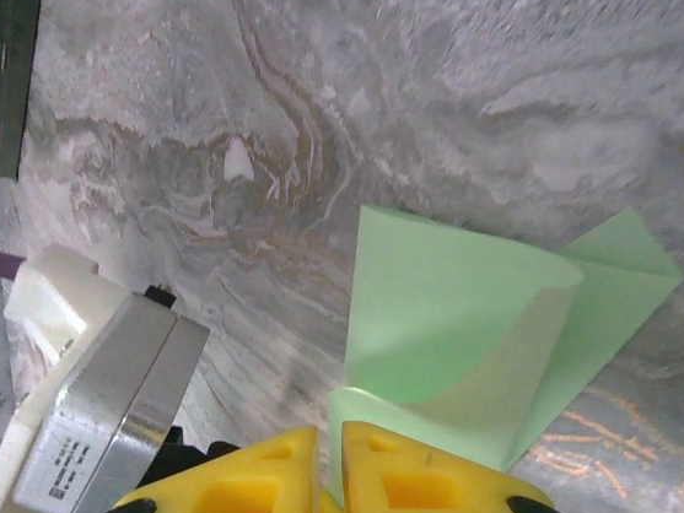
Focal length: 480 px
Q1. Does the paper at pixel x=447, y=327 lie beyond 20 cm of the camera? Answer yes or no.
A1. no

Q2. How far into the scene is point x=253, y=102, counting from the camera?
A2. 18.5 cm

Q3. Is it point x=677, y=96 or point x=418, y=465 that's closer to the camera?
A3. point x=418, y=465

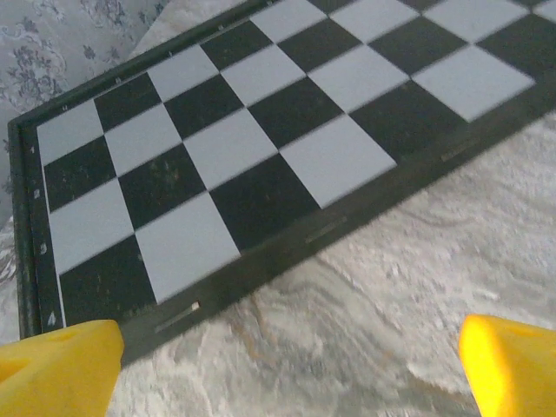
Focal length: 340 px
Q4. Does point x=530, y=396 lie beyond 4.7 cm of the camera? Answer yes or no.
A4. yes

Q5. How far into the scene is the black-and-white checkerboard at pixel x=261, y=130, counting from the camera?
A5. 18.0 cm

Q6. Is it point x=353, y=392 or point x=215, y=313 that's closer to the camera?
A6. point x=353, y=392

